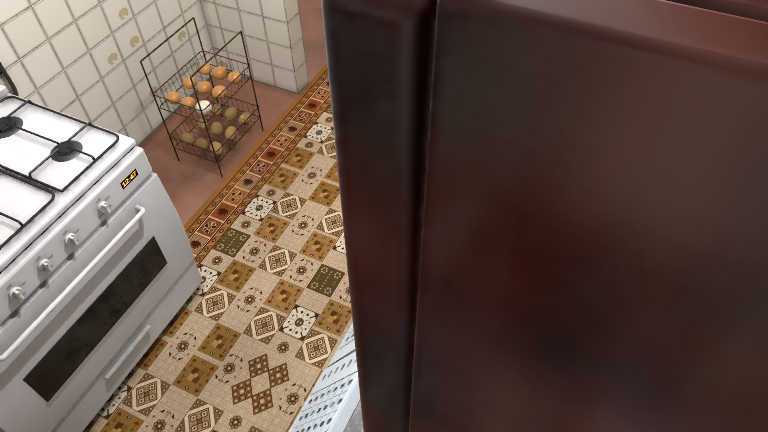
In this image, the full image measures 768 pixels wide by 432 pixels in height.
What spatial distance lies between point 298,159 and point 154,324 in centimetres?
113.5

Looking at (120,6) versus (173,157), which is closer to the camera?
(120,6)

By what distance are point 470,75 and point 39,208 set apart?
1955 millimetres

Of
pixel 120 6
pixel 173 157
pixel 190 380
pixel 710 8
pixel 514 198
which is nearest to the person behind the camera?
pixel 710 8

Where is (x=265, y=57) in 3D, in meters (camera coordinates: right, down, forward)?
(-0.664, -0.888, 3.317)

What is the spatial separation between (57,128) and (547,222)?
2.197m

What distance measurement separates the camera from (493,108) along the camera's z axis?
0.273 feet

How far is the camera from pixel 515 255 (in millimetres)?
104

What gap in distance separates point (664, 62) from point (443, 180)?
0.040 metres

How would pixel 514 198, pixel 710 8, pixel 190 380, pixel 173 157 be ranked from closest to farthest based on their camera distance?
1. pixel 710 8
2. pixel 514 198
3. pixel 190 380
4. pixel 173 157

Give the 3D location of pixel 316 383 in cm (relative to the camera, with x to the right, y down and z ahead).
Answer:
(-25.2, 62.4, 220.7)

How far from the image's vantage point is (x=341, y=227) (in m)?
2.784

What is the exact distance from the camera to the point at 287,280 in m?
2.597

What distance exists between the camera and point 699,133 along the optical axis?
0.072 meters

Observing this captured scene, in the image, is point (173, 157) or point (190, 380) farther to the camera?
point (173, 157)

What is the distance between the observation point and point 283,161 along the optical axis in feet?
10.060

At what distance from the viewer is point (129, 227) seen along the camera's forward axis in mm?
1937

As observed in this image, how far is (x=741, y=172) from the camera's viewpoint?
0.073 meters

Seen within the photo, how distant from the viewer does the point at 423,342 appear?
14.3 centimetres

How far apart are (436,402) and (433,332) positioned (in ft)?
0.124

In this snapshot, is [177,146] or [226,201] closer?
[226,201]

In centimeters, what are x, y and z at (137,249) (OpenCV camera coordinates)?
(-85.4, 11.6, 205.1)
